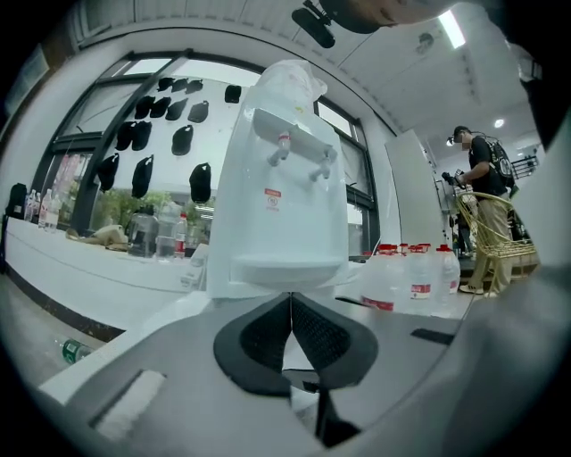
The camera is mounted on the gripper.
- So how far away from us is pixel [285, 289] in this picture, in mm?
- 204mm.
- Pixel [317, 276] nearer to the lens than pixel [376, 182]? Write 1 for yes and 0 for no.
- 1
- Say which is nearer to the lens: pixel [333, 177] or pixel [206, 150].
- Pixel [333, 177].
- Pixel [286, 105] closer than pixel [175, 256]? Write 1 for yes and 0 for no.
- 1
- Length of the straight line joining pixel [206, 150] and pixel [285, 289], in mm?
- 1010mm.
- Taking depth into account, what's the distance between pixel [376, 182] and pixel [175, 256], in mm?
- 2033mm.
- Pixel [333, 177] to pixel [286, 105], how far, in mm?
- 216mm.
